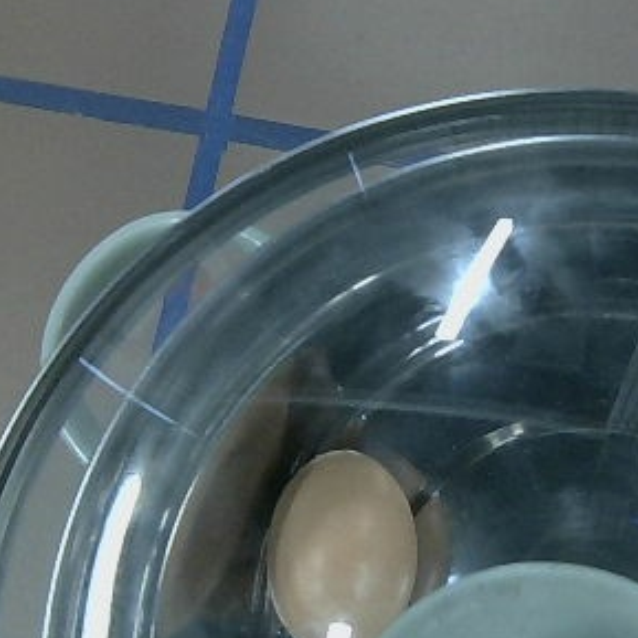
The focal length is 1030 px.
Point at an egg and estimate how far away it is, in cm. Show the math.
Location: (343, 550)
Opposite edges: (279, 614), (402, 491)
Apparent size = sqrt((402 - 279)^2 + (614 - 491)^2) = 174 px
Real size ≈ 4.7 cm
Depth = focal length * real size / apparent size = 1030 * 4.7 / 174 = 27.8 cm
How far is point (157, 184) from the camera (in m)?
0.380
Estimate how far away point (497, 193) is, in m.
0.221
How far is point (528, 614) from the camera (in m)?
0.164
